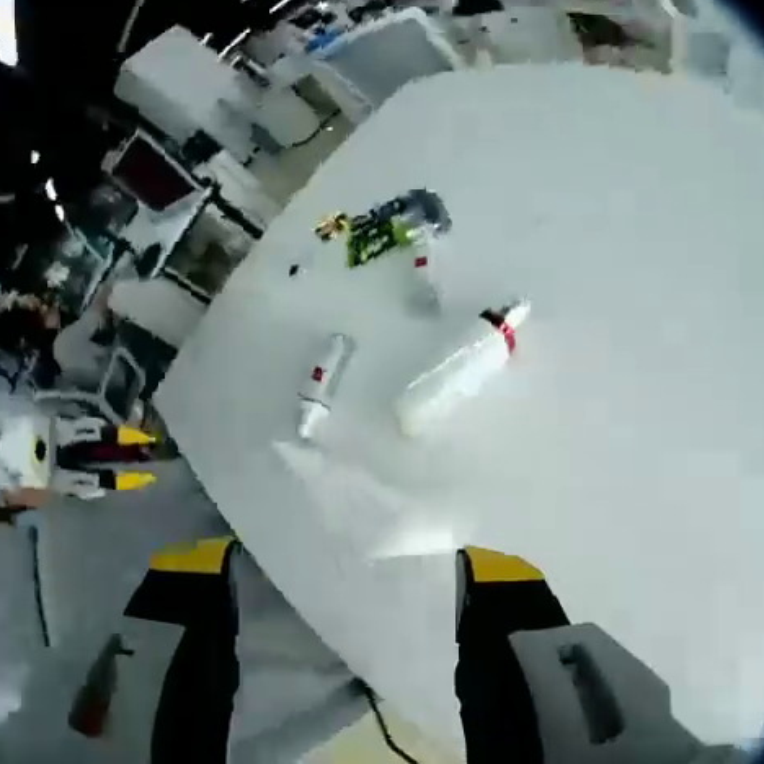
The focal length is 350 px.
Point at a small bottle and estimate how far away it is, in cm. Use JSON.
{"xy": [482, 348], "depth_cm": 27.4}
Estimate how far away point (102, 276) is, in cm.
120.8
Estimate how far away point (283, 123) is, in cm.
282.1
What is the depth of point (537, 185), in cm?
34.6
